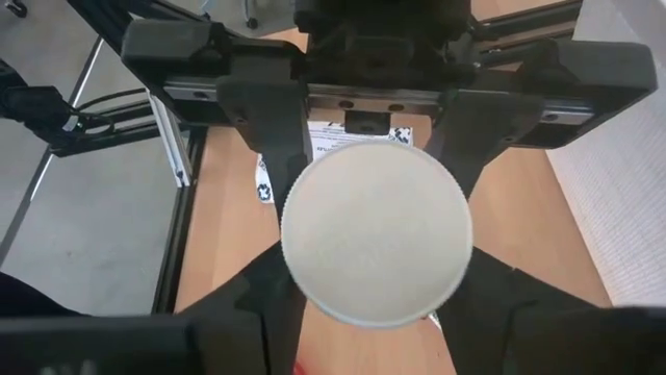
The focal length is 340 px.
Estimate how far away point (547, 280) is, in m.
0.314
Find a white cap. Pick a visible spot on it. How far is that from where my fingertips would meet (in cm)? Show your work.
Where the fingertips would meet: pixel (366, 244), depth ≈ 10.9 cm
White cap: pixel (378, 220), depth ≈ 7.7 cm
Ahead = object depth − fingertip depth = 7.7 − 10.9 = -3.2 cm
Right of the fingertips ≈ 0.0 cm
Down from the fingertips ≈ -1.1 cm
Distance = √(ahead² + right² + down²) = √((-3.2)² + 0.0² + (-1.1)²) = 3.4 cm
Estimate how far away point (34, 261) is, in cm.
154.7
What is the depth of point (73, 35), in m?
2.374
